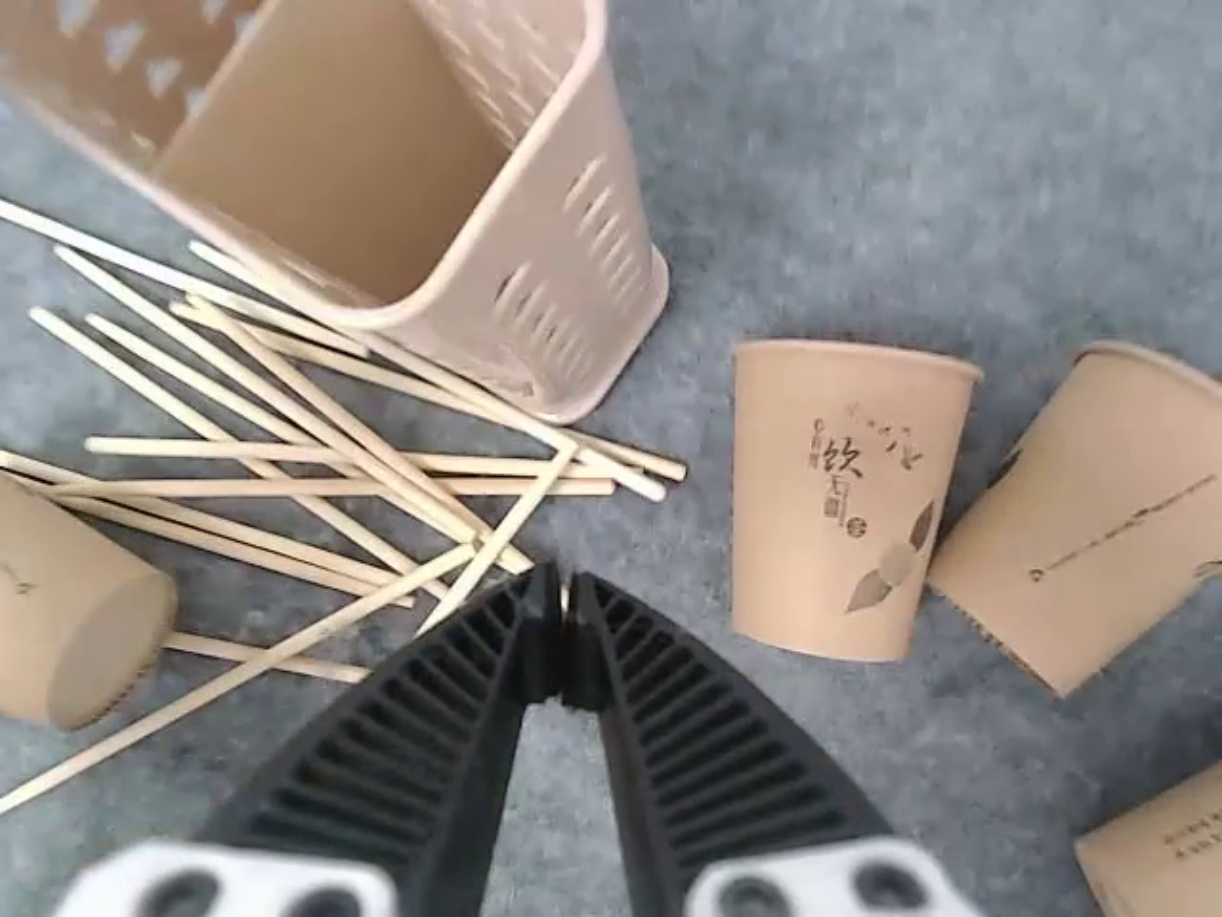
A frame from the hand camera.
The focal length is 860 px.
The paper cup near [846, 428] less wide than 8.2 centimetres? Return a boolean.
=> true
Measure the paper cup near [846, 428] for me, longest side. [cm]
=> about 8.6 centimetres
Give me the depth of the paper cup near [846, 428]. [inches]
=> about 9.3 inches
